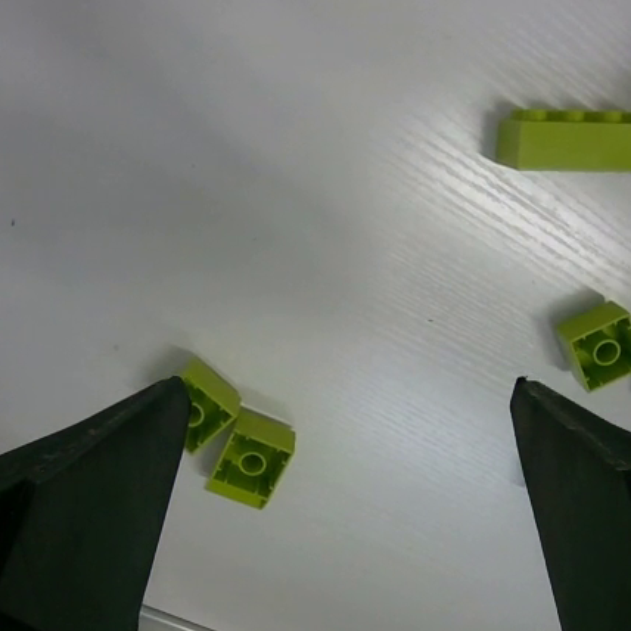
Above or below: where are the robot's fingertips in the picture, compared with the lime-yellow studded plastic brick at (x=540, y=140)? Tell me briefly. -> In the picture, the robot's fingertips are below the lime-yellow studded plastic brick at (x=540, y=140).
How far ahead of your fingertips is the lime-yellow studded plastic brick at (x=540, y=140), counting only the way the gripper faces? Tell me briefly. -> Still 4.6 inches.
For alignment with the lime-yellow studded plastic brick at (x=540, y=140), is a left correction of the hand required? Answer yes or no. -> No.
